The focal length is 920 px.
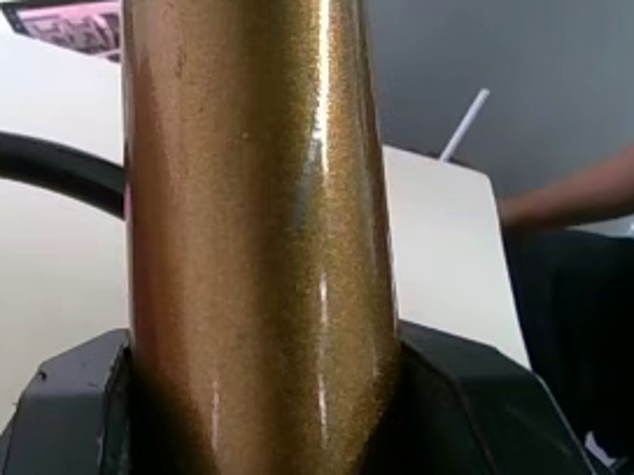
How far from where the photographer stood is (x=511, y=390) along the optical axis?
0.076 m

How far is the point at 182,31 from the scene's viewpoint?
84 mm

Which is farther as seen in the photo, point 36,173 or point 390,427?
point 36,173

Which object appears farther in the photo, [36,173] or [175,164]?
[36,173]

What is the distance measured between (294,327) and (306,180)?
0.51 inches

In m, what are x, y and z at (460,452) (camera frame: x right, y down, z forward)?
(0.010, 0.016, 0.069)

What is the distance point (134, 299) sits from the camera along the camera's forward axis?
0.085m

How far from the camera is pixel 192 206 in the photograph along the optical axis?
81 millimetres

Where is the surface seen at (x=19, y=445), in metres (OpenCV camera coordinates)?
(-0.023, 0.016, 0.068)

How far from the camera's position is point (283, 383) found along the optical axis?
76mm

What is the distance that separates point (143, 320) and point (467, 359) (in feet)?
0.094

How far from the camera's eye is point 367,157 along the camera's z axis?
0.283ft

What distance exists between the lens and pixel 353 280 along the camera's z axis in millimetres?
81

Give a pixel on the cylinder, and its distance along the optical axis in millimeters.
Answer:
[255,124], 81 millimeters

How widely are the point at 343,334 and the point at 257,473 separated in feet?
0.045

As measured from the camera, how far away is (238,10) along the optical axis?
0.083 m

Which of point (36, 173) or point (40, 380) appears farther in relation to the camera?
point (36, 173)
